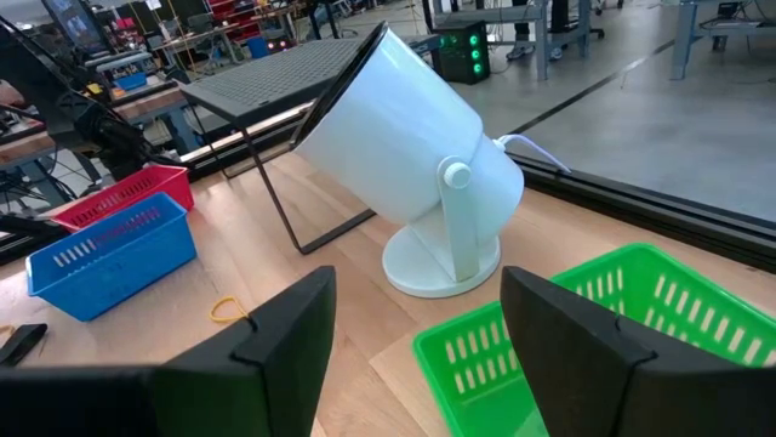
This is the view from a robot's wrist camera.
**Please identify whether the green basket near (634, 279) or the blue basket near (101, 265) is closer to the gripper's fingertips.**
The green basket.

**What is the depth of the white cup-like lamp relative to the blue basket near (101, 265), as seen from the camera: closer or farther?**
Closer.

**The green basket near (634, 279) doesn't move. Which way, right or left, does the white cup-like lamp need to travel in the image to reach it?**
Right.

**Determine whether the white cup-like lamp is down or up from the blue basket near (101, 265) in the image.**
Up.

